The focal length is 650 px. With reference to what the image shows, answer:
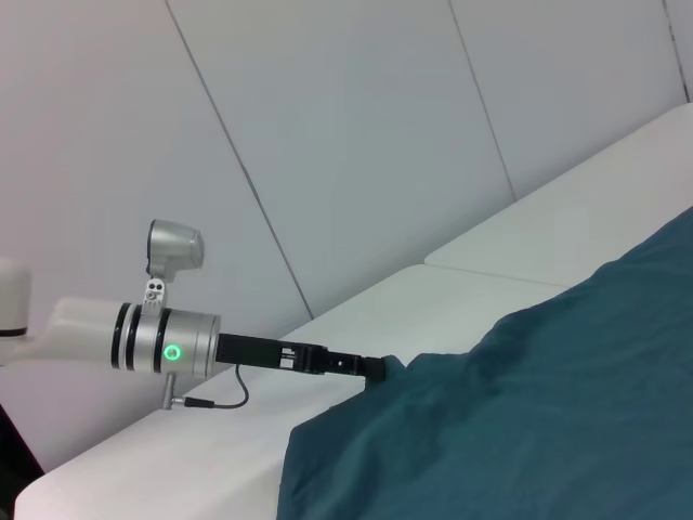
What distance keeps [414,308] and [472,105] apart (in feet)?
1.257

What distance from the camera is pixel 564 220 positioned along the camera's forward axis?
2.863 ft

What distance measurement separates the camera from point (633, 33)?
1.111 m

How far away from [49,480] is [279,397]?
30.0 centimetres

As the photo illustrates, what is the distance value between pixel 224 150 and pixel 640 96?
0.727 metres

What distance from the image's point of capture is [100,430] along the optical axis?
2.814 feet

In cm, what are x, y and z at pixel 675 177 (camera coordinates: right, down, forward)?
(41.4, -11.1, 85.0)

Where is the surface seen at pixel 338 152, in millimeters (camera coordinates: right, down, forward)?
(-21, -160, 943)

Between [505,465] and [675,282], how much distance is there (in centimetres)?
26.7

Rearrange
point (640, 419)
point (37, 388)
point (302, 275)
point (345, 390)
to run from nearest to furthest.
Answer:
point (640, 419)
point (345, 390)
point (37, 388)
point (302, 275)

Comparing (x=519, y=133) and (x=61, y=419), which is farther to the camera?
(x=519, y=133)

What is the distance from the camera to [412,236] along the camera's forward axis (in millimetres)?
1009

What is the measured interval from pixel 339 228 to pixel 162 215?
251 millimetres

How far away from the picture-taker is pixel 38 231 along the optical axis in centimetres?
79.6

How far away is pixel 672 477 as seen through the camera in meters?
0.391

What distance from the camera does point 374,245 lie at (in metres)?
0.987

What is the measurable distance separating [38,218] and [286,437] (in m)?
0.415

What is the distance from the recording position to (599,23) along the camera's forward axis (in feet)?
3.557

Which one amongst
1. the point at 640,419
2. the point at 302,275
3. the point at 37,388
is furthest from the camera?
the point at 302,275

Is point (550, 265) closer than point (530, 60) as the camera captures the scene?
Yes

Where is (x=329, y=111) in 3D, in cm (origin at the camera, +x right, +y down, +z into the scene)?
(-3.2, -21.6, 92.9)

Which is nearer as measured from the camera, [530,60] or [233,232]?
[233,232]

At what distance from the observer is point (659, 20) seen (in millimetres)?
1123
